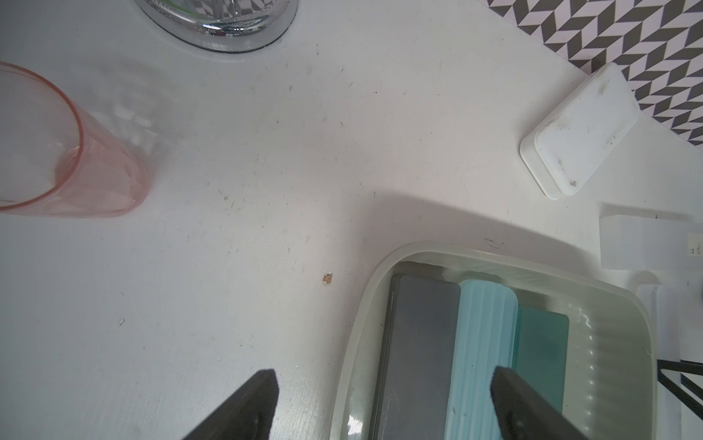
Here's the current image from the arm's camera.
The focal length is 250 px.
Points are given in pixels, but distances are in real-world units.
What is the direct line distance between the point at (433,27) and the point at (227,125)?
~280 millimeters
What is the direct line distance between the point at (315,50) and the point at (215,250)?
~221 millimeters
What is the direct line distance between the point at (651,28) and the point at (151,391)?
~674 millimeters
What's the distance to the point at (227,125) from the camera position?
~235 millimeters
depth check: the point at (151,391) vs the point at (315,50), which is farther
The point at (315,50)
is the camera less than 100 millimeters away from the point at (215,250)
No
